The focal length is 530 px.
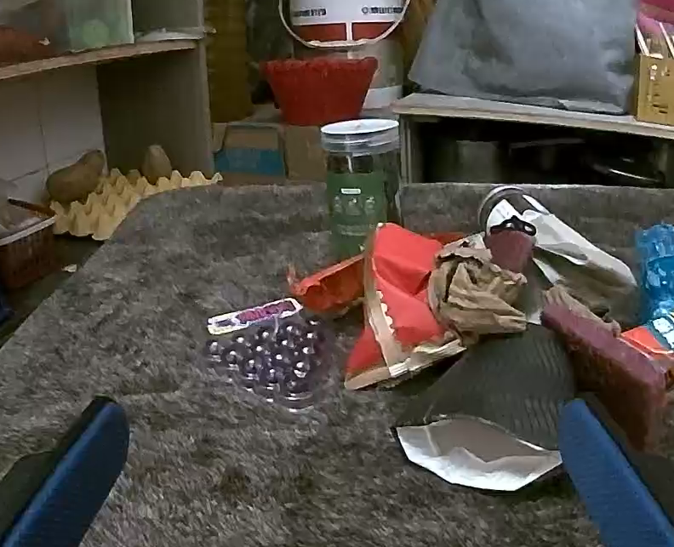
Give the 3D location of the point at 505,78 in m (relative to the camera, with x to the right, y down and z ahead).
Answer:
(0.350, -0.402, 0.999)

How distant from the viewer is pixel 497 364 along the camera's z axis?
0.23 m

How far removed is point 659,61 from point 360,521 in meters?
0.98

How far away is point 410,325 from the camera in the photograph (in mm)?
283

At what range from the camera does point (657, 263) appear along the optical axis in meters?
0.32

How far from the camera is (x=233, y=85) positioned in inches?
42.37

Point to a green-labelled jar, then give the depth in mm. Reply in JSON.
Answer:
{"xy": [360, 181], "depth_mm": 375}

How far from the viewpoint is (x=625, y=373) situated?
209 millimetres

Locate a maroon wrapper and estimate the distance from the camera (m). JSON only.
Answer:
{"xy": [609, 368], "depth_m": 0.219}

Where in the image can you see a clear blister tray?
(277, 356)

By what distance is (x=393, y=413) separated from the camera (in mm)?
281

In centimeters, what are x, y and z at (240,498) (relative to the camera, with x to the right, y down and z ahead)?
(-4.5, 10.6, 22.8)

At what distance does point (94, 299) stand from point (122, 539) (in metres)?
0.25

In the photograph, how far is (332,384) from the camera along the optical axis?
0.31 meters

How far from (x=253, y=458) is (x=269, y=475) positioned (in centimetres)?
1.5

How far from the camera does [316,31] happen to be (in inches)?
42.86

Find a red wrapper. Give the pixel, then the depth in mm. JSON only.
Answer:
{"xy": [392, 300], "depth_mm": 288}

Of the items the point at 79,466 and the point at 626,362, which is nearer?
the point at 79,466

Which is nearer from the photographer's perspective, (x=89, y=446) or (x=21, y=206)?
(x=89, y=446)

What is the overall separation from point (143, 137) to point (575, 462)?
1.04 meters

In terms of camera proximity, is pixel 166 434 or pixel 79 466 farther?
pixel 166 434
